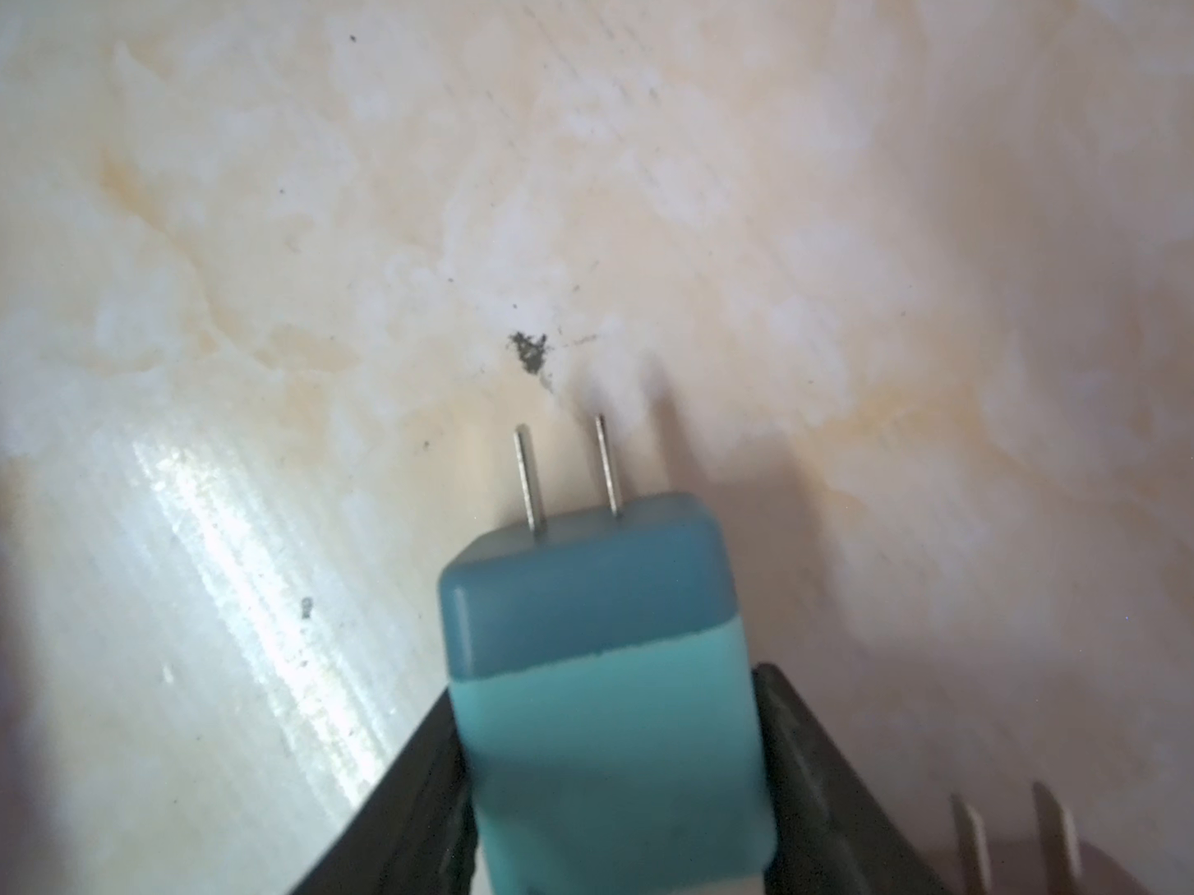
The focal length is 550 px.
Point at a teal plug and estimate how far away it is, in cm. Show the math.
Pixel: (597, 650)
Edge pixels: (449, 682), (743, 637)
Size in the image = sqrt((743 - 449)**2 + (682 - 637)**2) = 297 px
Real size ~ 3.9 cm
Distance = focal length * real size / size in the image = 550 * 3.9 / 297 = 7.2 cm
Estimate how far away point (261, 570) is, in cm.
10.2
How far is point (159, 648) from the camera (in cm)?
10.1
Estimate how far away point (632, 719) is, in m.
0.072
